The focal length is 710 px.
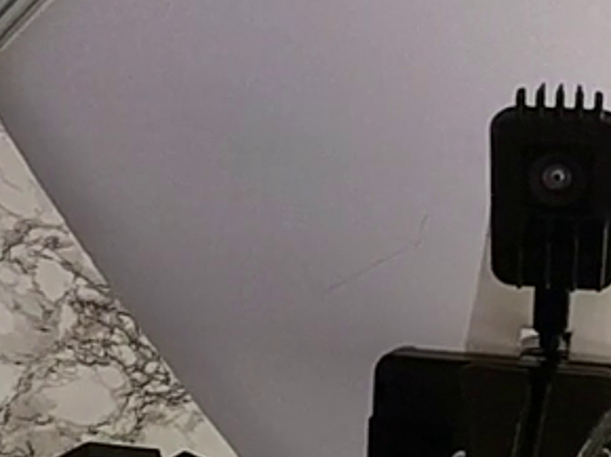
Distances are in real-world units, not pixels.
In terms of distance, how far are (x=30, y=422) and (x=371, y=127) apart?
0.40 meters

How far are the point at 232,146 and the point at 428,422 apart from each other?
0.53m

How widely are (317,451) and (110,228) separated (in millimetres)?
319

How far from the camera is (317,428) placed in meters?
0.71

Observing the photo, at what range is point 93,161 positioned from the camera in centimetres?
73.4

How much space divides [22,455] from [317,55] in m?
0.44

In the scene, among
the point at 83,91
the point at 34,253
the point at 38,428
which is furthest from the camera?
the point at 83,91

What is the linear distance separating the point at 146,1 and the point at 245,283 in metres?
0.31

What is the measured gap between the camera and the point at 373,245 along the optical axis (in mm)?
679

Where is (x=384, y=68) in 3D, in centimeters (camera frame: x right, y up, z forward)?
(7.1, 15.1, 65.7)

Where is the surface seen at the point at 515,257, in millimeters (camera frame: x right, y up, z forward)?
(56, -8, 184)

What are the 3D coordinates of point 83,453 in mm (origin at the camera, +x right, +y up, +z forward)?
(-151, -143, 440)

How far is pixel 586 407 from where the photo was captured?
160 mm

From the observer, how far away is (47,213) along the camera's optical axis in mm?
678

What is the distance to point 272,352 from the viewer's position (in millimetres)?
715

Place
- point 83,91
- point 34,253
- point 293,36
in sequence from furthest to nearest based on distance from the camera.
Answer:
point 83,91, point 293,36, point 34,253

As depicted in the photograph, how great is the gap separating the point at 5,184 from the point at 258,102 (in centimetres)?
25.6

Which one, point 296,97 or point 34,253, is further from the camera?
point 296,97

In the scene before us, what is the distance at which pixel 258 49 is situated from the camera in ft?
2.24

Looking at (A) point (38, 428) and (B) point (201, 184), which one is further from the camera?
(B) point (201, 184)

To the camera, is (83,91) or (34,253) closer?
(34,253)

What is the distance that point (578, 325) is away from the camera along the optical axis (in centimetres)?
19.8

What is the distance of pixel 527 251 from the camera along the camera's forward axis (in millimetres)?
182
